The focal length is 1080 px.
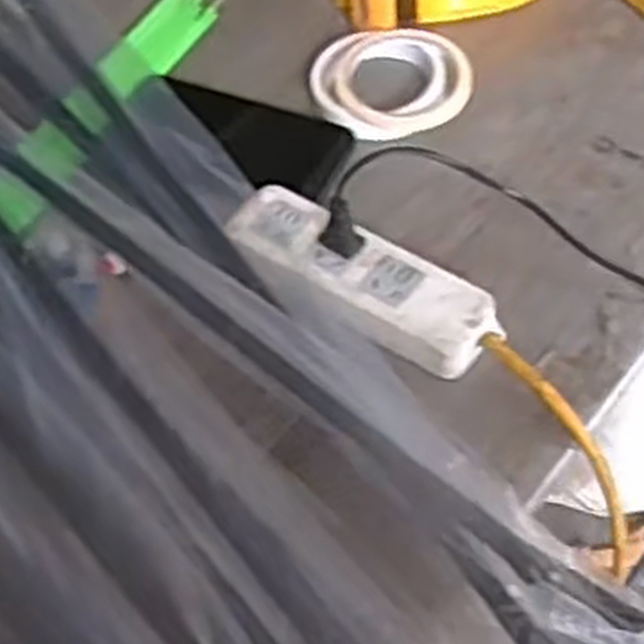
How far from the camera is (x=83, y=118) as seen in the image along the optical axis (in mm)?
740

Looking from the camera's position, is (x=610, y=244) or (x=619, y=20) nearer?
(x=610, y=244)

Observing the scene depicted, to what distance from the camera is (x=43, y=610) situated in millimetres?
521

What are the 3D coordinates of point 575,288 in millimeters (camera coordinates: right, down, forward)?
(153, -20, 645)

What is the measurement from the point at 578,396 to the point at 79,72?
41.4 cm

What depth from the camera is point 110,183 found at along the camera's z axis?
69.8cm

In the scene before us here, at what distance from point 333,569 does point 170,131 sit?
315 mm

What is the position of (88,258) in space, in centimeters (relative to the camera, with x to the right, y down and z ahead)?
(-14.0, -3.8, 65.6)

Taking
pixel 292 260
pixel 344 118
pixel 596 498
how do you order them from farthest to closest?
pixel 596 498 → pixel 344 118 → pixel 292 260

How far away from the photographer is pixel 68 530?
537 mm

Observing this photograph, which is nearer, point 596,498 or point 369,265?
point 369,265

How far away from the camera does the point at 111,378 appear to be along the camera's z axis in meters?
0.59

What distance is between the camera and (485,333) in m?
0.60

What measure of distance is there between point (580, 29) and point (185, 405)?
0.41 m

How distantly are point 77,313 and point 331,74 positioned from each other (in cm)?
25.3

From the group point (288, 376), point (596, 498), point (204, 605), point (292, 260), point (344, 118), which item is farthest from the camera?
point (596, 498)

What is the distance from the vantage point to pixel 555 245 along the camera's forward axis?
660 millimetres

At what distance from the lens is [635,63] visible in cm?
74.6

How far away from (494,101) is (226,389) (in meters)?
0.28

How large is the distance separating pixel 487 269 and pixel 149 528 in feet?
0.86

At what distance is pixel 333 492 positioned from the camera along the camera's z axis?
1.909ft

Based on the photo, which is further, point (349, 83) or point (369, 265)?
point (349, 83)

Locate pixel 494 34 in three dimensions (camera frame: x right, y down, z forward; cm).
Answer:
(12.5, -20.7, 76.6)
